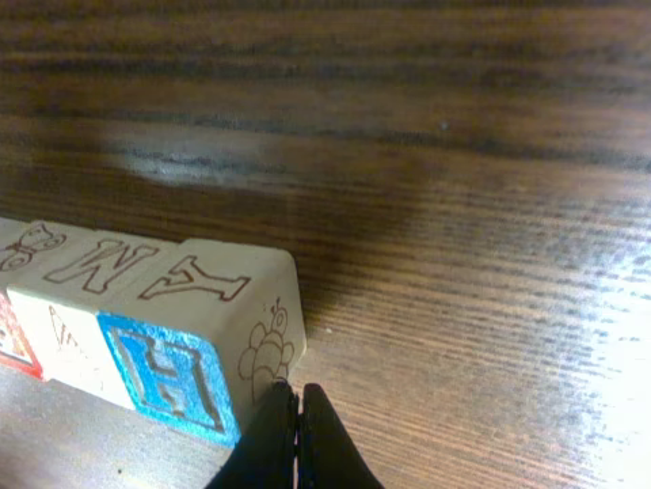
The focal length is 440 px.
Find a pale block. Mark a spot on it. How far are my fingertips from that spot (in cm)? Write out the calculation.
Where the fingertips would meet: pixel (293, 404), depth ≈ 9.5 cm
Pale block: pixel (204, 325), depth ≈ 7.8 cm
Forward = object depth − fingertip depth = 7.8 − 9.5 = -1.7 cm
Right of the fingertips ≈ -1.6 cm
Down from the fingertips ≈ -2.0 cm
Total distance = √(forward² + right² + down²) = √((-1.7)² + (-1.6)² + (-2.0)²) = 3.1 cm
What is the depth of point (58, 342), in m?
0.101
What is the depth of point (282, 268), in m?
0.094
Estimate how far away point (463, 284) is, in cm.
8.3
